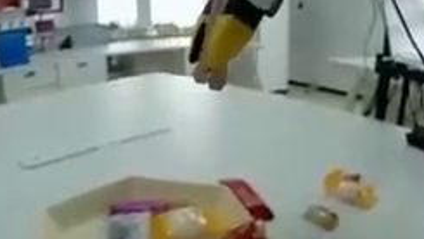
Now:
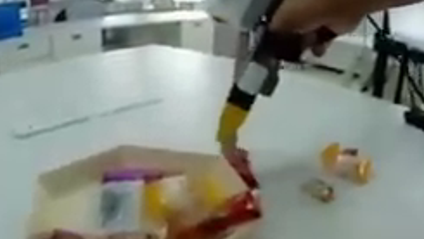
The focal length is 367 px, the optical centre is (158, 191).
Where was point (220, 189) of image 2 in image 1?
[226, 220]
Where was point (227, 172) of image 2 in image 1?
[232, 203]
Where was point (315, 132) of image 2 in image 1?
[319, 158]
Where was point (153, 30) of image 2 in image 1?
[157, 57]
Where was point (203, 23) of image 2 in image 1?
hidden
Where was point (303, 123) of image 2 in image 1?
[307, 150]
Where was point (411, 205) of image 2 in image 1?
[414, 228]
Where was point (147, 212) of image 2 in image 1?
out of view
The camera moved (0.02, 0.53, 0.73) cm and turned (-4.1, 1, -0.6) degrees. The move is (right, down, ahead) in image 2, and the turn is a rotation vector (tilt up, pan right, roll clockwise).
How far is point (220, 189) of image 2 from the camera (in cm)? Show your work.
In image 1: (226, 220)
Lens distortion: small
With the camera's turn undone = (226, 220) rotated by (4.1, -1, 0.6) degrees = (219, 194)
Disparity in y = 194 - 189 = 5 px, too small to triangulate
Depth by eye: about 36.9 cm
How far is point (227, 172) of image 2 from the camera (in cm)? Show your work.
In image 1: (232, 203)
Lens distortion: small
With the camera's turn undone = (232, 203) rotated by (4.1, -1, 0.6) degrees = (225, 177)
Disparity in y = 177 - 172 = 5 px, too small to triangulate
Depth by eye: about 37.1 cm
